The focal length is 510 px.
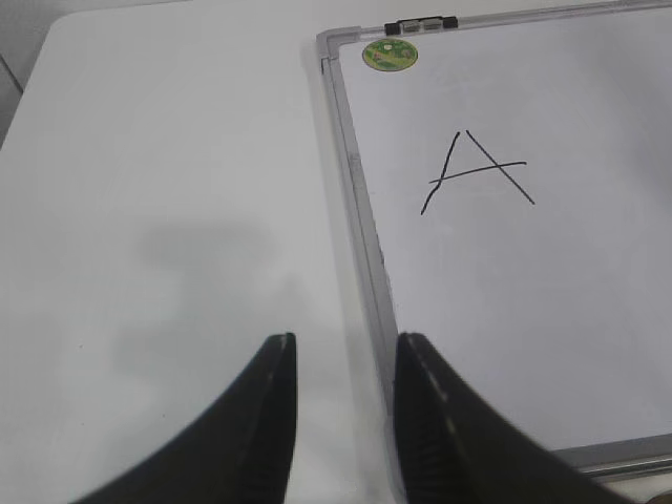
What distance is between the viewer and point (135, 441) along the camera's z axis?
0.254 m

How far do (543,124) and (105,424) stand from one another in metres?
0.327

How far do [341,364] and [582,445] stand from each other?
0.120 m

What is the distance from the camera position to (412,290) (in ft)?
0.955

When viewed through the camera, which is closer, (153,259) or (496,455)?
(496,455)

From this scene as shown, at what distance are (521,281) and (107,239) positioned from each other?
0.250 metres

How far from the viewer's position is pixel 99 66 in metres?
0.422

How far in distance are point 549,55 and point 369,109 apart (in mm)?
154

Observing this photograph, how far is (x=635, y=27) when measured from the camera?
1.389 feet

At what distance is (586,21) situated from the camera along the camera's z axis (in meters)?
0.429

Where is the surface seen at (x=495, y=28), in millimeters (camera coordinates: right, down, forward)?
(128, -171, 425)

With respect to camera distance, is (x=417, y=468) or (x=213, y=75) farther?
(x=213, y=75)

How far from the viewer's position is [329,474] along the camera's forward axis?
0.798 feet

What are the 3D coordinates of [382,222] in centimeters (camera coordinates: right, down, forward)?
(2.7, -1.0, 31.9)

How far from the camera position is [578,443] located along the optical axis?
242mm

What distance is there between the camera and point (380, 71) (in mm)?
398

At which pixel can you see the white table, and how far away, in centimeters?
(159,211), 33.5 centimeters

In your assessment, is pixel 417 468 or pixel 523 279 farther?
pixel 523 279
